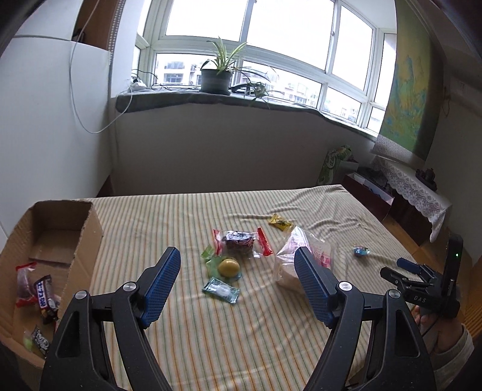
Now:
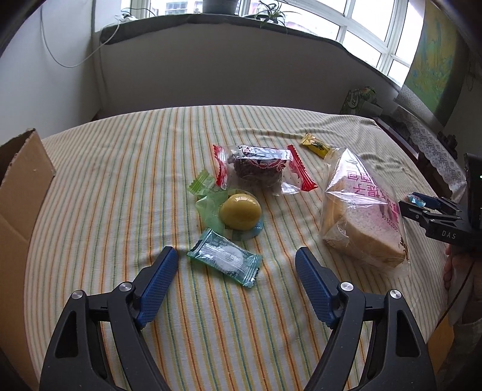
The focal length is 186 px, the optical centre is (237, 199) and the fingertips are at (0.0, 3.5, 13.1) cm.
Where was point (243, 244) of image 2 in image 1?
[230, 284]
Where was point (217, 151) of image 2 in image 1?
[216, 233]
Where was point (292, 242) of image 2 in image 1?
[257, 283]
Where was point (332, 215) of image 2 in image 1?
[278, 268]
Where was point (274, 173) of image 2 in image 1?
[247, 247]
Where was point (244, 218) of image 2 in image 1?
[231, 270]
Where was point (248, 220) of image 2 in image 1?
[232, 271]
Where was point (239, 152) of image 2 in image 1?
[228, 235]
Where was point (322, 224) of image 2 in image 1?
[274, 273]
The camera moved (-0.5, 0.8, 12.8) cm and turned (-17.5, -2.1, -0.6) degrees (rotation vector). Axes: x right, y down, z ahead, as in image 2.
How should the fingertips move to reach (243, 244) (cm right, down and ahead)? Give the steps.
In image 1: (230, 284)
Lens distortion: too large to triangulate
Estimated depth ≈ 12.6 cm
Right of the camera = (x - centre x) · depth / focal length = (243 - 237) · 12.6 / 186 = 0.4 cm
Down from the camera = (y - centre y) · depth / focal length = (244 - 199) · 12.6 / 186 = 3.0 cm
Offset = (right, down, depth) - fingertips = (0.4, 3.0, 12.6) - (0.0, 3.5, 13.1) = (0.4, -0.5, -0.5) cm
If I closed now, would that point be between the fingertips? yes
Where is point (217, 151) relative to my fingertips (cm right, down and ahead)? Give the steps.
In image 1: (216, 233)
Lens distortion: too large to triangulate
Estimated depth ≈ 16.0 cm
Right of the camera ≈ -1.7 cm
Down from the camera ≈ -4.3 cm
Offset = (right, down, depth) - fingertips = (-1.7, -4.3, 16.0) - (0.0, 3.5, 13.1) = (-1.7, -7.8, 2.9) cm
If I closed now, would that point be between the fingertips? no
